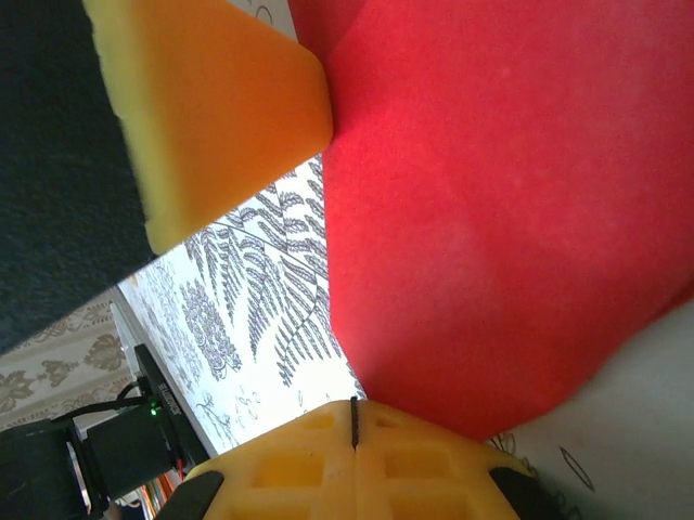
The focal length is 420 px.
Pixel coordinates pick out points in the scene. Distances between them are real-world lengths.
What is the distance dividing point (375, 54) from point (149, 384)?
41.5 centimetres

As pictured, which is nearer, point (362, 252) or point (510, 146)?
point (510, 146)

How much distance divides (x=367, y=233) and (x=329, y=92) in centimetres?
2.6

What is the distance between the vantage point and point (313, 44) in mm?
74

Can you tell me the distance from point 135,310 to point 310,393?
34.5cm

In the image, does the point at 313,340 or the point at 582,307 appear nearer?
the point at 582,307

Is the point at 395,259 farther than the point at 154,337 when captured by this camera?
No

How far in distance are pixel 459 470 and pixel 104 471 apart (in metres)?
0.355

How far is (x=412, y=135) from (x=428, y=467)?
0.053 m

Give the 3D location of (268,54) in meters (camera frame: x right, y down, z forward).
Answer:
(-0.012, -0.030, 0.061)

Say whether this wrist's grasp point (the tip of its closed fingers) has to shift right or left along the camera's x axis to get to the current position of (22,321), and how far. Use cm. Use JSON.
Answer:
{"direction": "left", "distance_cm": 3.8}

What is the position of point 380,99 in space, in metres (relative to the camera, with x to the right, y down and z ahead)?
(0.005, -0.025, 0.065)

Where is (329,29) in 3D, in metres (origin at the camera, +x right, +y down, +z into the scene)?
(-0.004, -0.038, 0.070)

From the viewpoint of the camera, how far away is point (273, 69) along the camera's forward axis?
2.43 inches

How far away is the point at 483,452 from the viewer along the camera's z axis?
0.067m

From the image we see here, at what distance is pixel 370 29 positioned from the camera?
63 mm

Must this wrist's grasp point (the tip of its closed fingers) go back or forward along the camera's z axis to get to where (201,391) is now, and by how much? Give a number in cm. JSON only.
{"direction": "forward", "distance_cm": 16.3}

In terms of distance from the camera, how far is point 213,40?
0.052 metres

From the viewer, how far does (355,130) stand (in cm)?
7.2

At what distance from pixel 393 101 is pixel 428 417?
0.056m

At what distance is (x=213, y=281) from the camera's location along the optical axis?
0.546 feet

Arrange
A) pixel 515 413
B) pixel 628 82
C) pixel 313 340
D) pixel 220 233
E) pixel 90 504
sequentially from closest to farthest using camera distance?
pixel 628 82, pixel 515 413, pixel 313 340, pixel 220 233, pixel 90 504

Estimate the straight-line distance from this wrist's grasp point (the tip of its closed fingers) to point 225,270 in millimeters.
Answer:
79

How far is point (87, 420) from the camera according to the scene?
35.2cm

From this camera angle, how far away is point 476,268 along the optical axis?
0.060 meters

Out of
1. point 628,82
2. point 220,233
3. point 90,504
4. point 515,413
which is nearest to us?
point 628,82

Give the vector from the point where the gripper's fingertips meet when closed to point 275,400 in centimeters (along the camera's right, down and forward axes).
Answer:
(-2.7, 1.4, 5.4)
